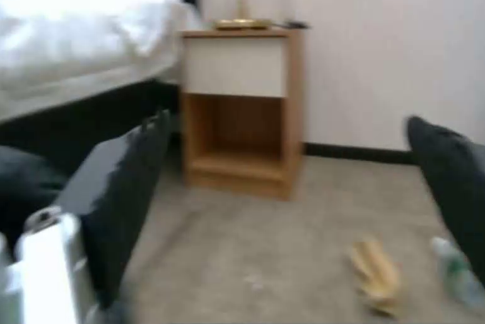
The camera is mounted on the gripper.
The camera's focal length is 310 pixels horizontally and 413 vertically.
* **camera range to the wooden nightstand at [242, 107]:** 138 cm.
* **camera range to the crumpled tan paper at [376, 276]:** 68 cm.
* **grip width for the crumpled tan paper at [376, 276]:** 11 cm.
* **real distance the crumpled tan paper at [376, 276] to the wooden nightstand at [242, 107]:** 84 cm.
